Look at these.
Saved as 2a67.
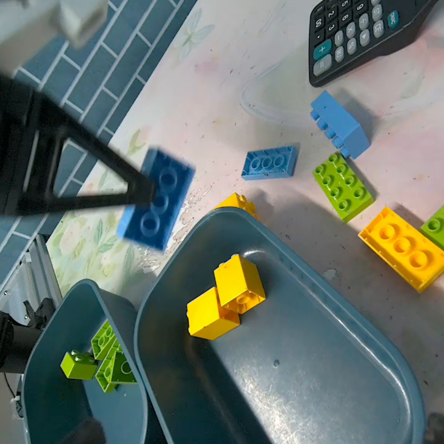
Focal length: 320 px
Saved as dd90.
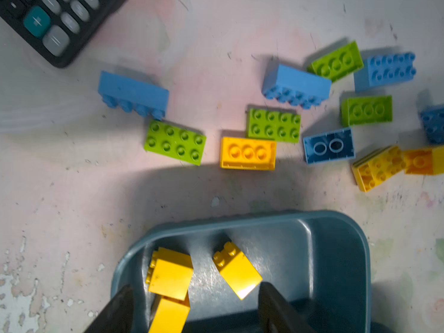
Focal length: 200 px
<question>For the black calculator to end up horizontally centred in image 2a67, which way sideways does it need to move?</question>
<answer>left</answer>
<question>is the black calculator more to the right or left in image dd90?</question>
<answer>left</answer>
